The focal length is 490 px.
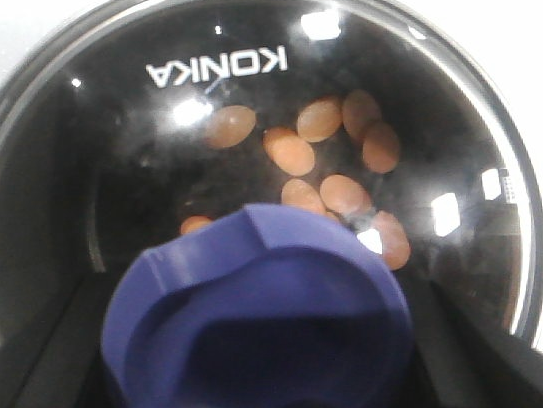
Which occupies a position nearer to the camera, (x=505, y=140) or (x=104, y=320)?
(x=104, y=320)

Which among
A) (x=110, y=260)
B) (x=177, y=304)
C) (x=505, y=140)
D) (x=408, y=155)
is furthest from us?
(x=110, y=260)

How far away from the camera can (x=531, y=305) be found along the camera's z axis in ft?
0.476

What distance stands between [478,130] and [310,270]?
0.082 metres

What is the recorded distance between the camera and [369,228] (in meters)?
0.228

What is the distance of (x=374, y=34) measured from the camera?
137 millimetres

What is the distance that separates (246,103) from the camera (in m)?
0.218

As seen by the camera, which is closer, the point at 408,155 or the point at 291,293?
the point at 291,293

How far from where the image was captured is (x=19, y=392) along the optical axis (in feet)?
0.238

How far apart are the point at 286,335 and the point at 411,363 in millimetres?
23

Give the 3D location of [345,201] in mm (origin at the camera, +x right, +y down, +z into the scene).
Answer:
(34, -1, 226)

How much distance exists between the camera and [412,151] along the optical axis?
20.7 centimetres

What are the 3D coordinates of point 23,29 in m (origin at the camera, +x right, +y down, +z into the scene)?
(-0.110, -0.077, 0.214)

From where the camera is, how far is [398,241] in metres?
0.230

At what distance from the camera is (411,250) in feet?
0.756

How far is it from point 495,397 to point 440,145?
0.108 metres

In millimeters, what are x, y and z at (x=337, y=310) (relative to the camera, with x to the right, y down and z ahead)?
(11, 18, 85)

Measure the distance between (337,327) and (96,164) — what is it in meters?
0.162

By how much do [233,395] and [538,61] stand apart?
0.691 ft

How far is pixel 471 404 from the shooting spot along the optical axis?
78 millimetres

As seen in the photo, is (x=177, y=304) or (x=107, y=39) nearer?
(x=177, y=304)

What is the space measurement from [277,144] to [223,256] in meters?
0.146

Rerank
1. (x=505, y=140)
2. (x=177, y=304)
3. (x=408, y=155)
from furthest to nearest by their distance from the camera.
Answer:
(x=408, y=155) → (x=505, y=140) → (x=177, y=304)
